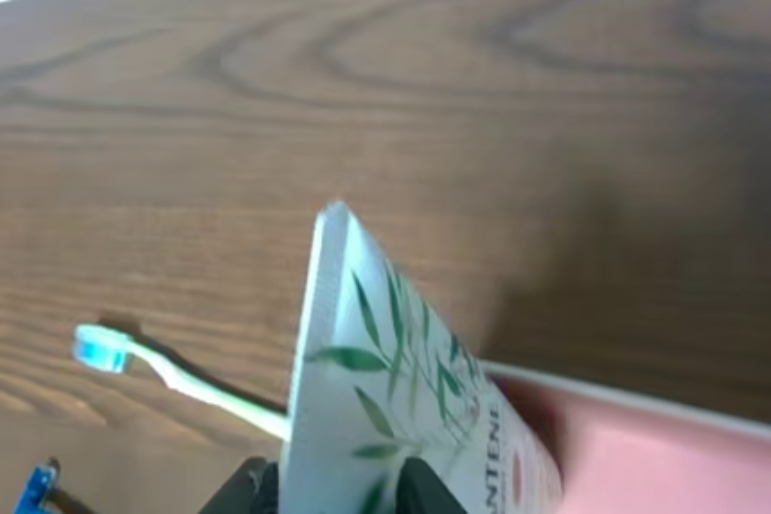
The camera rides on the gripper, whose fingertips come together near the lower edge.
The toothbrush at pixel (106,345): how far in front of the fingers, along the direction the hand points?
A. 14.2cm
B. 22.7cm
B. 22.7cm
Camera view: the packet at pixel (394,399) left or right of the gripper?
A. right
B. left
A. right
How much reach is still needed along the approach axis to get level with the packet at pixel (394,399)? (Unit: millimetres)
7mm
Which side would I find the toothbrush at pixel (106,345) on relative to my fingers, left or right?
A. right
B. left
B. left
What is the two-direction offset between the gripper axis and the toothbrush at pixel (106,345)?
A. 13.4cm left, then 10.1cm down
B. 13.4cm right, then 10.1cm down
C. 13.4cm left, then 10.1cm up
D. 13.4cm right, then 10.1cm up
A. 13.4cm left, then 10.1cm down
